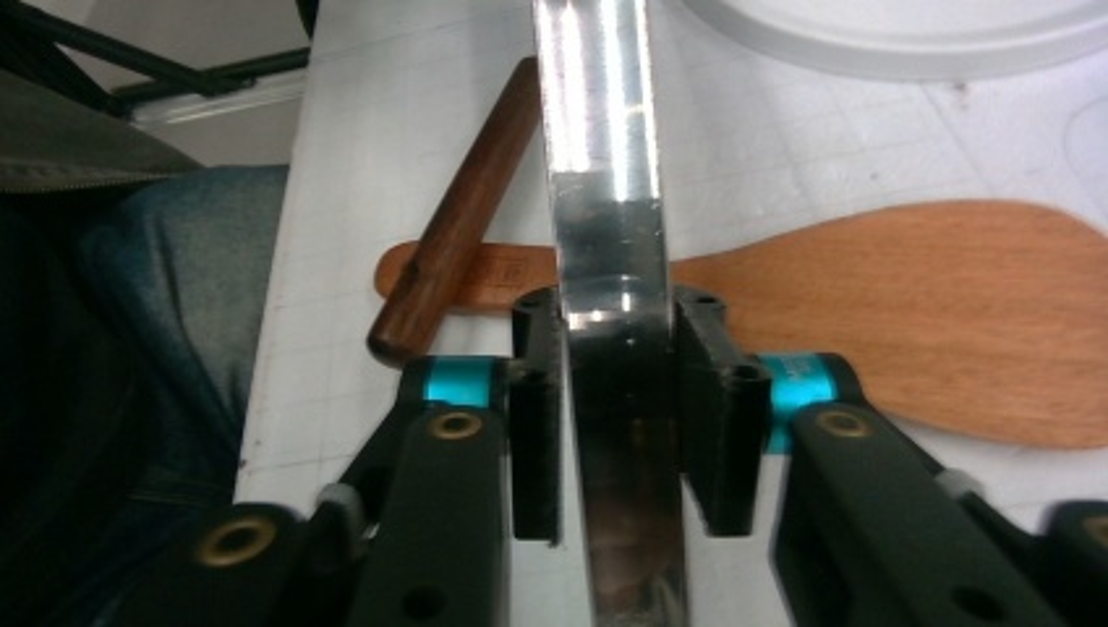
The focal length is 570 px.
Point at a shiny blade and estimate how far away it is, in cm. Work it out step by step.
Pixel: (594, 58)
Endpoints: (566, 317), (670, 307)
Size in the image = sqrt((670 - 566)**2 + (317 - 307)**2) = 104 px
True size ~ 1.6 cm
Depth = focal length * true size / size in the image = 570 * 1.6 / 104 = 8.8 cm
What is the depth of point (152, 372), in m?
0.29
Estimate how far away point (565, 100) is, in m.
0.09
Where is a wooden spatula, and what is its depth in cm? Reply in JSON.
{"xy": [947, 291], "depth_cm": 15.8}
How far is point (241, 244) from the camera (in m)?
0.31
